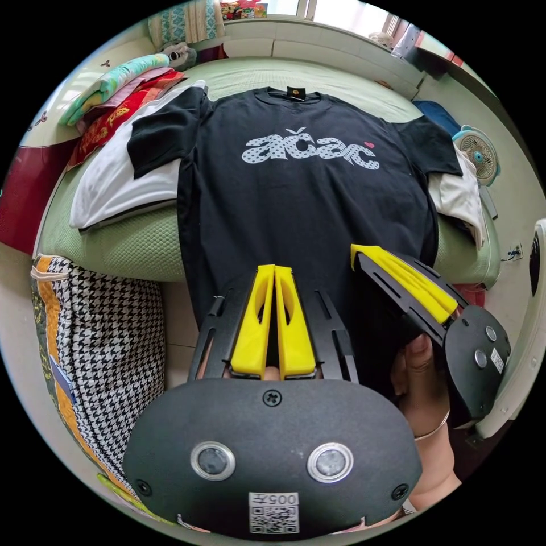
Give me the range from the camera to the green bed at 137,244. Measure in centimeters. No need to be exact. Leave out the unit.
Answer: 22
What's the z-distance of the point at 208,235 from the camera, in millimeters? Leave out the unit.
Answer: 208
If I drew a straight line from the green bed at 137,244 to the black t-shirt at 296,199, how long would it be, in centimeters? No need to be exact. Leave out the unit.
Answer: 29
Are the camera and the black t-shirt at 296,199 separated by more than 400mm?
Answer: no
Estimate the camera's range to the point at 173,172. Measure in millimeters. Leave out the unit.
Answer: 199
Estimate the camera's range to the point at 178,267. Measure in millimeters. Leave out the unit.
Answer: 248
